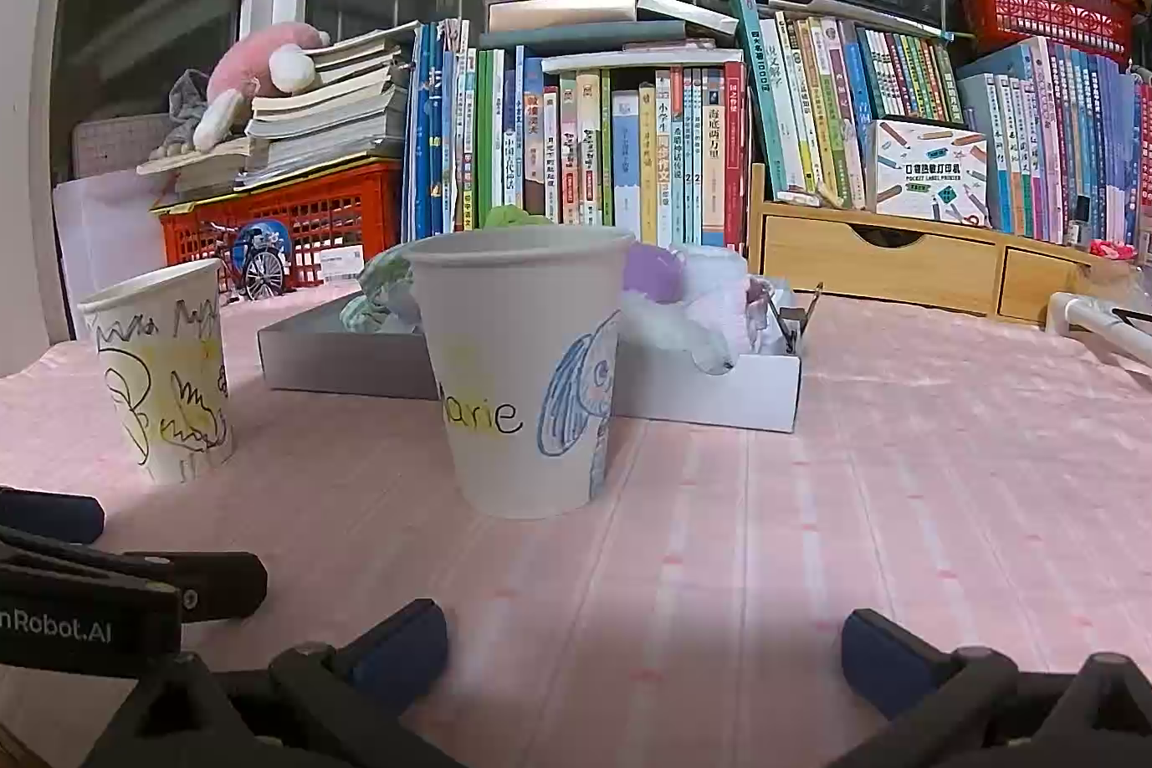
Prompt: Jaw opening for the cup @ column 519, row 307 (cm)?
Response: 5.7 cm

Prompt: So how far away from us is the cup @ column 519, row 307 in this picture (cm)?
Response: 16.9 cm

